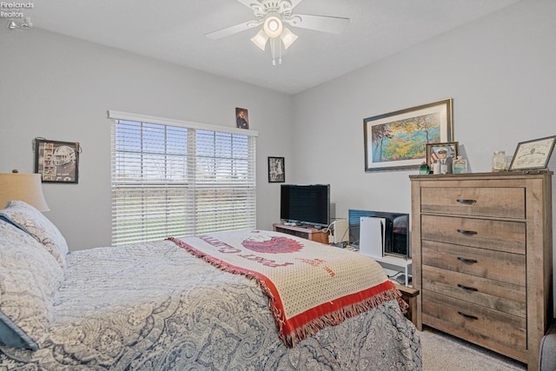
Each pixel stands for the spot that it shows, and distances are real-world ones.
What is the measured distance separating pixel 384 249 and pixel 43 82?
12.2 ft

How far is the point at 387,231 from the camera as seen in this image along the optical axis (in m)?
3.01

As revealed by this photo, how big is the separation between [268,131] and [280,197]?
1015mm

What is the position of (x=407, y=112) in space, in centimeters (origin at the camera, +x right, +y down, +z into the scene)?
(139, -78, 299)

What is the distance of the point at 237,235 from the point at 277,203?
1.90m

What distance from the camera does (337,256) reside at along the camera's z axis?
1.69 meters

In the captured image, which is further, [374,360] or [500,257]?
[500,257]

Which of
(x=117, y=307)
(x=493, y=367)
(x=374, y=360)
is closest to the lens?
(x=117, y=307)

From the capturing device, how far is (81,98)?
277cm

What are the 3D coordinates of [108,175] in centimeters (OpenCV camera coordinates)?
(-178, -11, 292)

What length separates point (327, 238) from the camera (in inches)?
135

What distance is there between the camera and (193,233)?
137 inches

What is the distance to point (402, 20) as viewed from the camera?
2.46 meters

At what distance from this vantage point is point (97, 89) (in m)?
2.86

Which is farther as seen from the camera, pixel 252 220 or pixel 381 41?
pixel 252 220

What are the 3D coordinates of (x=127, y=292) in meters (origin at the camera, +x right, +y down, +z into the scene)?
(-0.64, 0.45, 1.18)

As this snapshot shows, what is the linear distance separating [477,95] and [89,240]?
3.94 metres

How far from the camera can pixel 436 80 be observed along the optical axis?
2.78m

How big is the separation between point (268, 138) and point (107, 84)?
2125 mm

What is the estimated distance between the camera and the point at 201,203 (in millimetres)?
3572

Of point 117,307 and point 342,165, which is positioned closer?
point 117,307

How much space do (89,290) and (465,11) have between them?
3290 millimetres

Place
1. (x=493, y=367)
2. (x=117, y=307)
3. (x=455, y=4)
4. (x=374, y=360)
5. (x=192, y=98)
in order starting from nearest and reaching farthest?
(x=117, y=307) < (x=374, y=360) < (x=493, y=367) < (x=455, y=4) < (x=192, y=98)
